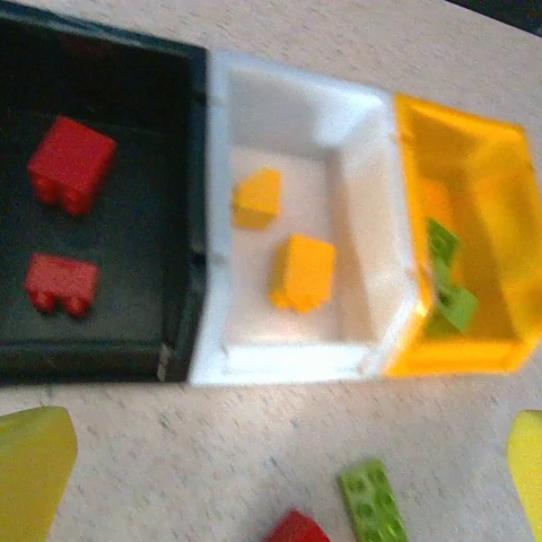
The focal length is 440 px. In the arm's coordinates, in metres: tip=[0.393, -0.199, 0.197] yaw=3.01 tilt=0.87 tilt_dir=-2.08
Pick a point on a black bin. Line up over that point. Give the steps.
Black bin: at (188, 225)
Where the gripper would land: (164, 420)
Offset right in the picture ≈ -0.008 m, ignoring height (the point only appears right of the landing spot because of the viewpoint)
Offset up in the picture ≈ 0.092 m
Picture right, in the arm's axes = (cos(yaw), sin(yaw)) = (cos(3.01), sin(3.01)) = (-0.991, 0.131)
Picture up, in the arm's axes = (-sin(yaw), cos(yaw)) = (-0.131, -0.991)
Move = offset right · picture right + offset up · picture up = -0.008 · (-0.991, 0.131) + 0.092 · (-0.131, -0.991) = (-0.004, -0.092) m
Goal = tip + move = (0.393, -0.199) + (-0.004, -0.092) = (0.389, -0.291) m
Distance to move = √((-0.004)² + (-0.092)²) = 0.092 m
Lined up before the move (within 0.02 m)? 0.092 ≥ 0.02, so no
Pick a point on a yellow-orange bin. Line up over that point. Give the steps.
Yellow-orange bin: at (498, 260)
Where the gripper would land: (164, 420)
Offset right in the picture ≈ 0.235 m
Offset up in the picture ≈ 0.118 m
Picture right, in the arm's axes = (cos(yaw), sin(yaw)) = (cos(3.01), sin(3.01)) = (-0.991, 0.131)
Picture up, in the arm's axes = (-sin(yaw), cos(yaw)) = (-0.131, -0.991)
Move = offset right · picture right + offset up · picture up = 0.235 · (-0.991, 0.131) + 0.118 · (-0.131, -0.991) = (-0.248, -0.086) m
Goal = tip + move = (0.393, -0.199) + (-0.248, -0.086) = (0.145, -0.285) m
Distance to move = √((-0.248)² + (-0.086)²) = 0.262 m
Lined up before the move (within 0.02 m)? 0.262 ≥ 0.02, so no
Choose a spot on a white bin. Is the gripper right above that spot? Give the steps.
White bin: at (368, 237)
Where the gripper would land: (164, 420)
Offset right in the picture ≈ 0.112 m
Offset up in the picture ≈ 0.114 m
Picture right, in the arm's axes = (cos(yaw), sin(yaw)) = (cos(3.01), sin(3.01)) = (-0.991, 0.131)
Picture up, in the arm's axes = (-sin(yaw), cos(yaw)) = (-0.131, -0.991)
Move = offset right · picture right + offset up · picture up = 0.112 · (-0.991, 0.131) + 0.114 · (-0.131, -0.991) = (-0.126, -0.098) m
Goal = tip + move = (0.393, -0.199) + (-0.126, -0.098) = (0.267, -0.297) m
Distance to move = √((-0.126)² + (-0.098)²) = 0.160 m
Lined up (within 0.02 m)? 0.160 ≥ 0.02, so no
